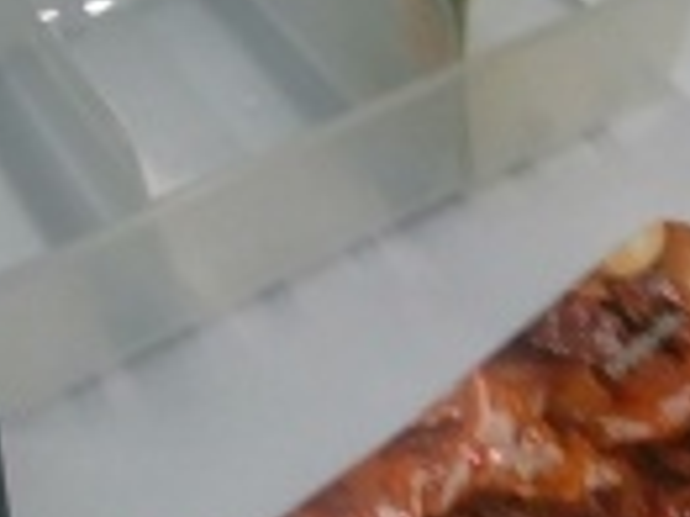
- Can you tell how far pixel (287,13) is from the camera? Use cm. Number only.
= 35
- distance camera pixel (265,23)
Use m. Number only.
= 0.35
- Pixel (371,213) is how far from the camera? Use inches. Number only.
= 11
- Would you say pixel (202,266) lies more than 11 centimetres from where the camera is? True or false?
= true
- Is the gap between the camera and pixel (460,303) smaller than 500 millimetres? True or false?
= true
